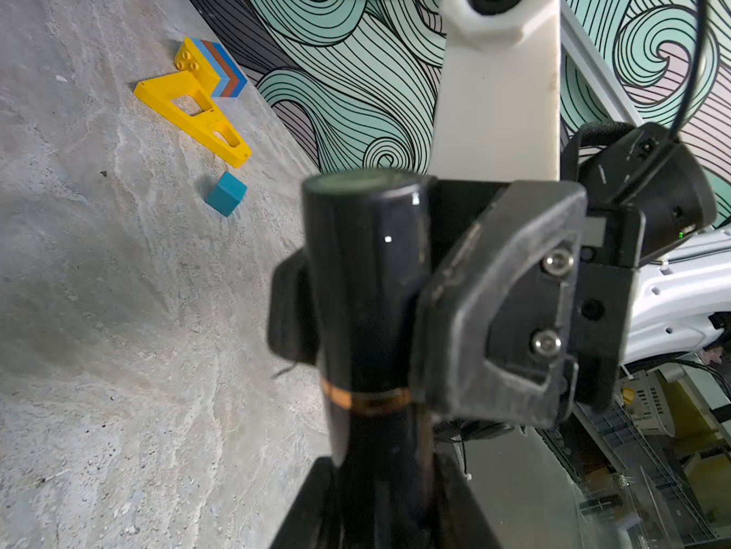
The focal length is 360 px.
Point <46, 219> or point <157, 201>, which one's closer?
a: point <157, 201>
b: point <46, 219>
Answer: b
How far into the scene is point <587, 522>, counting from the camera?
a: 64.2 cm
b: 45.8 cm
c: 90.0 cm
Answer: a
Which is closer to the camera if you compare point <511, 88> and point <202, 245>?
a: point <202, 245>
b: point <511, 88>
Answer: b
